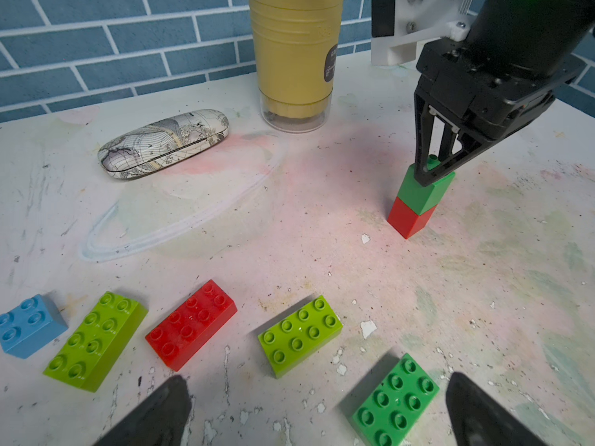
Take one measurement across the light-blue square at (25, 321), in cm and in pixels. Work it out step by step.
Real span ≈ 3.8 cm
Edge pixels: (16, 306), (41, 347)
Apparent span = sqrt((41 - 16)^2 + (347 - 306)^2) = 48 px
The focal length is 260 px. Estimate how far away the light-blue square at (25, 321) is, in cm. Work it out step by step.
Distance = focal length * real span / apparent span = 260 * 3.8 / 48 = 20.6 cm
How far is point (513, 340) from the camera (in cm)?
24.0
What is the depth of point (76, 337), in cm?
20.3
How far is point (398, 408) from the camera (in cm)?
18.7
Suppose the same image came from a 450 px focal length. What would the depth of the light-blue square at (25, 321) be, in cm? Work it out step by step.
Distance = focal length * real span / apparent span = 450 * 3.8 / 48 = 35.6 cm
